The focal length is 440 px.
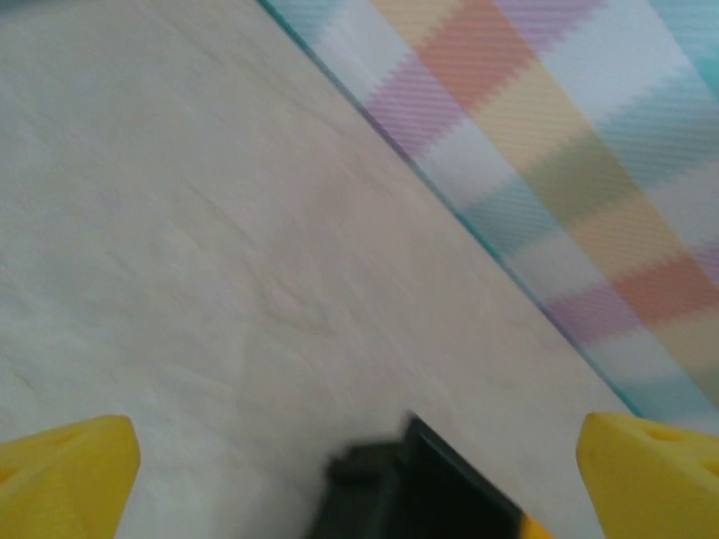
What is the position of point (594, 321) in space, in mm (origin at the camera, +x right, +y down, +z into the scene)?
(317, 66, 574)

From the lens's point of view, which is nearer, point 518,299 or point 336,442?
point 336,442

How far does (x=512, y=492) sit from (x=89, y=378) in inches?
14.84

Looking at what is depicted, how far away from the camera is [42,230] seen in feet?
0.875

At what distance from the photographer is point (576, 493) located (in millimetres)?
472

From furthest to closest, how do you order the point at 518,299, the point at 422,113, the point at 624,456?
1. the point at 518,299
2. the point at 422,113
3. the point at 624,456

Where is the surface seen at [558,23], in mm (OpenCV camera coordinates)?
(184, -222, 391)

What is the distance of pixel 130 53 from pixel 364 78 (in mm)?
247

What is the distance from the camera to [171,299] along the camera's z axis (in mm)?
298

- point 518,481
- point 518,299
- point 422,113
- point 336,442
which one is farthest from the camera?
point 518,299

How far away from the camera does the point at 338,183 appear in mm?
435

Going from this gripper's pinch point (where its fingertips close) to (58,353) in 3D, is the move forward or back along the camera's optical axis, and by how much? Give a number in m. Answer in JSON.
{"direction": "forward", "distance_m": 0.156}

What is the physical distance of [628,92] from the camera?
1.315ft

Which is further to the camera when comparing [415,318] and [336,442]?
[415,318]

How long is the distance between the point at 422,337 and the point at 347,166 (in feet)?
0.615

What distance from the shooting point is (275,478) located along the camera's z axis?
0.294 m

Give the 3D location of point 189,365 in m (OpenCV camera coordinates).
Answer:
(-0.107, 0.062, 0.289)

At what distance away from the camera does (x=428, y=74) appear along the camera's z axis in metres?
0.467

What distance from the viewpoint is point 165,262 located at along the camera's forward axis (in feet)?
1.000

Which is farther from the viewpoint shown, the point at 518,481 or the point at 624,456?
the point at 518,481

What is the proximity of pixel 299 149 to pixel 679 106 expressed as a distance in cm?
34.6

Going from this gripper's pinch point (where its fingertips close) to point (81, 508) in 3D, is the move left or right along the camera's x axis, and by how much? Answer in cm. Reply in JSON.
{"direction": "left", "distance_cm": 4.8}

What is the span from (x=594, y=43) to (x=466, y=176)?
181 mm

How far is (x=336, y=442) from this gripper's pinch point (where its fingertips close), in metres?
0.255

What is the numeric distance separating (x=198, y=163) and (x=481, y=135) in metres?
0.303

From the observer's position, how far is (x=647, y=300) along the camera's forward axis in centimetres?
52.2

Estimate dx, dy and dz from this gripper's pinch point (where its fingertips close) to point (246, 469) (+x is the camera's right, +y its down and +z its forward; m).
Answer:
(-0.070, 0.094, 0.192)
